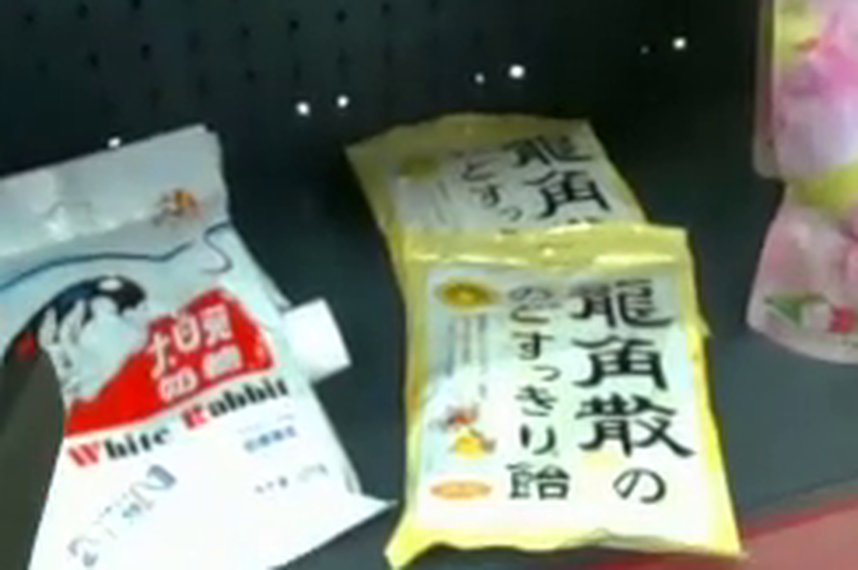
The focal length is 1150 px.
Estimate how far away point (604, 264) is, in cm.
52.9
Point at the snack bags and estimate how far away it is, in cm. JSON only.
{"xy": [551, 396], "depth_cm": 46.1}
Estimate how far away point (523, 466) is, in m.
0.44
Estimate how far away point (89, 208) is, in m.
0.49
